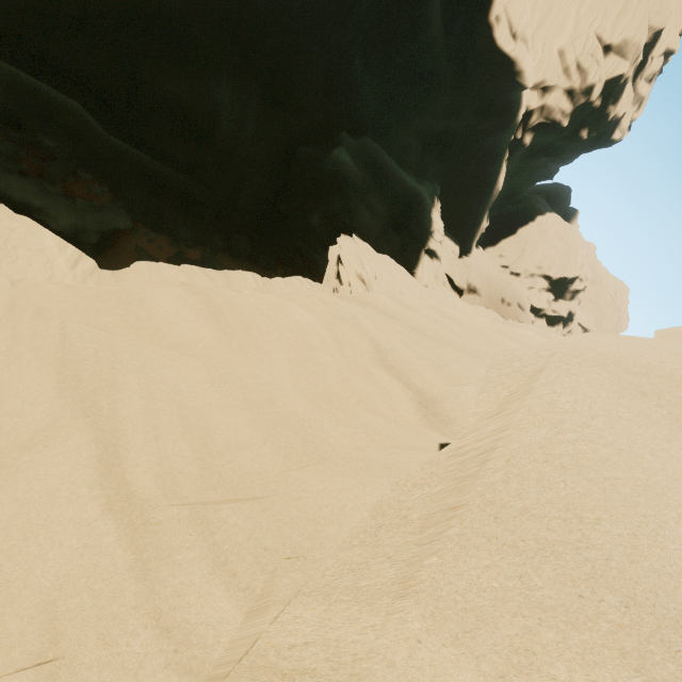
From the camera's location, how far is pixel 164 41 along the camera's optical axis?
656 inches

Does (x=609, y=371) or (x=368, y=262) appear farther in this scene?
(x=368, y=262)

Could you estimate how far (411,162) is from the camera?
31.2 metres

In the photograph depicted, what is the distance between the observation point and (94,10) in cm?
1465

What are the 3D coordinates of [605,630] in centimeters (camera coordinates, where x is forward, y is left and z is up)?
(112, -87, -95)

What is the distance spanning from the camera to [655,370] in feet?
6.50

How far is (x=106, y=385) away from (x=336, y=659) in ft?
12.3

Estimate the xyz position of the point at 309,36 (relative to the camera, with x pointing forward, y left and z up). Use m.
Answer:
(20.55, 1.89, 18.33)

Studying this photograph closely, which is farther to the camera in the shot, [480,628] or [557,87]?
[557,87]

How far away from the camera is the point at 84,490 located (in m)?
2.90

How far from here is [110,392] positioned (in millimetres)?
3809

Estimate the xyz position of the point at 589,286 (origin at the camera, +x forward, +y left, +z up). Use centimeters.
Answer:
(7150, -5217, 1151)

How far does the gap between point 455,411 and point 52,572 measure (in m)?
3.91

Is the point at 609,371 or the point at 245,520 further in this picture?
the point at 245,520

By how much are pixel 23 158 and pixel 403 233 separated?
85.3ft

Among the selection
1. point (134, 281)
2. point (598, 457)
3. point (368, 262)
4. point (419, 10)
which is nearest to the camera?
point (598, 457)

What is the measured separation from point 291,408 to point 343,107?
27030 mm

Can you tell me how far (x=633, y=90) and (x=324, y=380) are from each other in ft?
220

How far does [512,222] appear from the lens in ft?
167

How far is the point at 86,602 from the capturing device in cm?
216

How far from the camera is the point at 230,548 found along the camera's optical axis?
2.27 m

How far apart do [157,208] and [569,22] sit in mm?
44018

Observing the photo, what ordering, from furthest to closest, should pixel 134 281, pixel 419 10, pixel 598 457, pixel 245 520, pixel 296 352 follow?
pixel 419 10, pixel 134 281, pixel 296 352, pixel 245 520, pixel 598 457
